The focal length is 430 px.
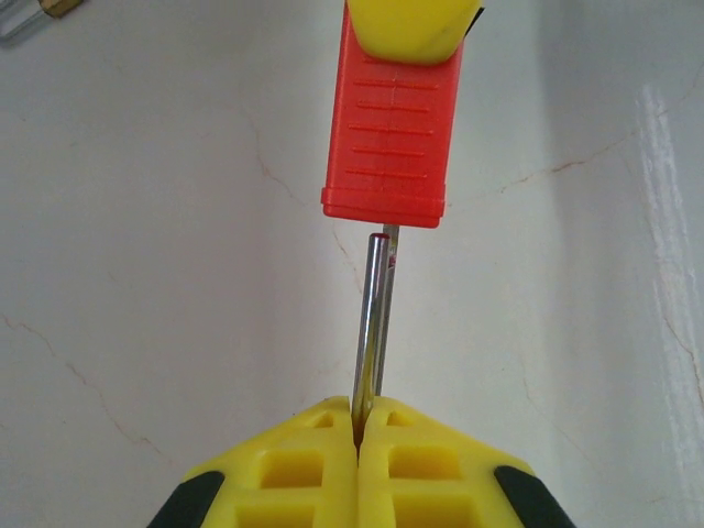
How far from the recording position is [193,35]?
243 millimetres

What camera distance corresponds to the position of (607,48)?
0.192m

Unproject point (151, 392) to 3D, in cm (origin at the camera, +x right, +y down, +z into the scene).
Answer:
(-11.3, 7.2, 24.0)

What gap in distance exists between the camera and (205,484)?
6.0 cm

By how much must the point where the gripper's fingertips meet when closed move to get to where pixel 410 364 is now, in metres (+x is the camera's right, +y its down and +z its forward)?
(0.026, 0.013, 0.113)

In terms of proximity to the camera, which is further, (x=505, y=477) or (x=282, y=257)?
(x=282, y=257)

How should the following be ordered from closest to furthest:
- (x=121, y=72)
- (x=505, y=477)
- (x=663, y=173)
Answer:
(x=505, y=477) < (x=663, y=173) < (x=121, y=72)

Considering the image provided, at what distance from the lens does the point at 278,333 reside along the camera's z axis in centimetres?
22.3

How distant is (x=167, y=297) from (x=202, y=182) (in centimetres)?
6.7

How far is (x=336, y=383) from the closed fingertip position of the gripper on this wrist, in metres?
0.124

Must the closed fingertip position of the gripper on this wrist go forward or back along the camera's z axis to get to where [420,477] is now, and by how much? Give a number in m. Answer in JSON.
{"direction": "back", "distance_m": 0.021}

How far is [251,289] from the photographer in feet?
0.748

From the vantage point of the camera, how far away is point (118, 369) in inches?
9.69

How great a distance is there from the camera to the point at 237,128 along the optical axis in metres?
0.234

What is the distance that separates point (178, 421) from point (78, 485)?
7.9 cm

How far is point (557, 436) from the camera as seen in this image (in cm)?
19.0

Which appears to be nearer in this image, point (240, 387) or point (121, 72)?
point (240, 387)

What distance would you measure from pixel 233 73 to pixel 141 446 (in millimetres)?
214

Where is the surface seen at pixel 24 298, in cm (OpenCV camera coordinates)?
(-20.3, 2.2, 26.5)

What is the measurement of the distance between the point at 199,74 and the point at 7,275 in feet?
0.577

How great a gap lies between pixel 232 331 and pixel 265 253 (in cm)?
4.5

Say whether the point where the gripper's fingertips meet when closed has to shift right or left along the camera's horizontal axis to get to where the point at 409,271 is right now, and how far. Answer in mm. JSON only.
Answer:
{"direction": "right", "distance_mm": 26}

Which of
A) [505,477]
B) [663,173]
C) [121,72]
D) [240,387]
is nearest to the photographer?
[505,477]

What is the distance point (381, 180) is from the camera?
7.1cm

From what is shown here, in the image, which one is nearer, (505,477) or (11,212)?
(505,477)

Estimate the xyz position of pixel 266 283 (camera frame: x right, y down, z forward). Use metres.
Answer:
(-0.045, 0.010, 0.226)

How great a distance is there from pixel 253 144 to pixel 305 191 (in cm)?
4.0
